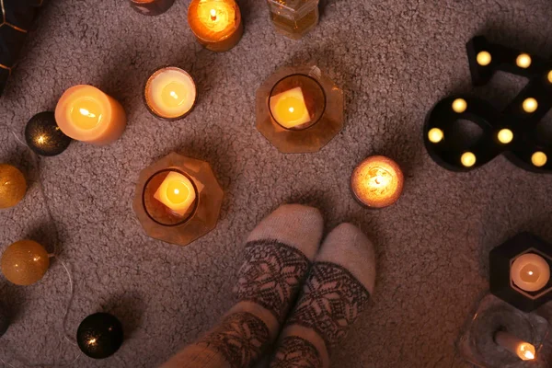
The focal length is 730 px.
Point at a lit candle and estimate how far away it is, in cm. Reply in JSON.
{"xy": [90, 115], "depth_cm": 95.1}
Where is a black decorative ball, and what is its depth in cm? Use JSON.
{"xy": [99, 335], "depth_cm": 95.4}
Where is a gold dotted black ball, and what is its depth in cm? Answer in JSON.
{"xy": [45, 135], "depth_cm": 96.8}
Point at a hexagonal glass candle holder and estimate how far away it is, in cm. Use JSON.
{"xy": [178, 199], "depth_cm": 93.2}
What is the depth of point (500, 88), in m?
1.000
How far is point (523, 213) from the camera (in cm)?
99.2
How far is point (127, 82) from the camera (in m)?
1.029
